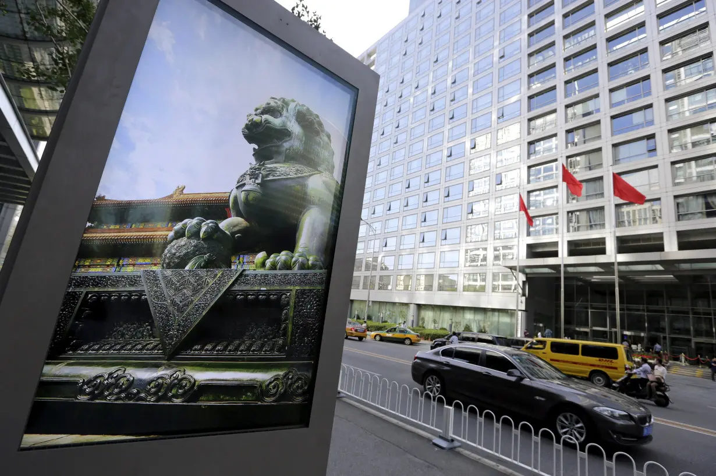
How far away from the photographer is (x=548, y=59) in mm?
33094

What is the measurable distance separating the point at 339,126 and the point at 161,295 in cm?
136

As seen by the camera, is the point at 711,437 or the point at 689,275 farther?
the point at 689,275

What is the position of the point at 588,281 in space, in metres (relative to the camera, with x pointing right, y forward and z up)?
(20.10, 30.02, -3.75)

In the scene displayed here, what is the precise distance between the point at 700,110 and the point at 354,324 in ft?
93.2

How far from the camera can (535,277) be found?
31.3 m

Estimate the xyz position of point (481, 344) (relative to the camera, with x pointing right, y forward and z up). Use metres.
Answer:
(2.85, 7.98, -2.47)

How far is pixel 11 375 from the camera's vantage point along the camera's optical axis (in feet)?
4.01

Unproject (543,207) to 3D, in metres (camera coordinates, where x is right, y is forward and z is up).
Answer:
(16.29, 30.28, 2.71)

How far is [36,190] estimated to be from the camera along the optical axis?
1.31m

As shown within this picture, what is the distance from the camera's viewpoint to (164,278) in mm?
1622

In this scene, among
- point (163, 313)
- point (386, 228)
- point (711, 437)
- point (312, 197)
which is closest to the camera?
point (163, 313)

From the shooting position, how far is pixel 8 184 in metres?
7.23

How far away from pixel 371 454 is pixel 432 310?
3482 centimetres

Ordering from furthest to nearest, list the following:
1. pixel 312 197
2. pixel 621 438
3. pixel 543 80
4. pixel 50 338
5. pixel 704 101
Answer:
1. pixel 543 80
2. pixel 704 101
3. pixel 621 438
4. pixel 312 197
5. pixel 50 338

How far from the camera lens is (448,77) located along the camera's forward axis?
1722 inches

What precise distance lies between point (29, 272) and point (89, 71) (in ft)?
2.78

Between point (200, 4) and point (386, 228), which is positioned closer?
point (200, 4)

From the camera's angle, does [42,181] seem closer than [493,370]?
Yes

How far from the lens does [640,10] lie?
2802 cm

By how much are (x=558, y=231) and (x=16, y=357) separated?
33.0 meters

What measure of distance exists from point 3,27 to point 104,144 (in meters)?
4.09

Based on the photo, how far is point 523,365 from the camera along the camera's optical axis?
22.4 feet
